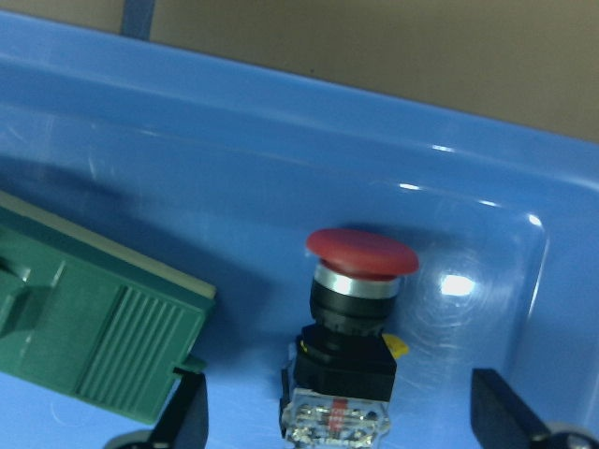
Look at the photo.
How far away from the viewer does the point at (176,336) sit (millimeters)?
~139 mm.

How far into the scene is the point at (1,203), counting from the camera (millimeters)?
~142 mm.

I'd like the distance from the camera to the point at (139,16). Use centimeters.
~15.2 cm.

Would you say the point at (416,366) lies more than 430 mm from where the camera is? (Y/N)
N.

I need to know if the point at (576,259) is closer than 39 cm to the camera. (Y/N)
Y.

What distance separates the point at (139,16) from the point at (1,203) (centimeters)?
~7.9 cm.

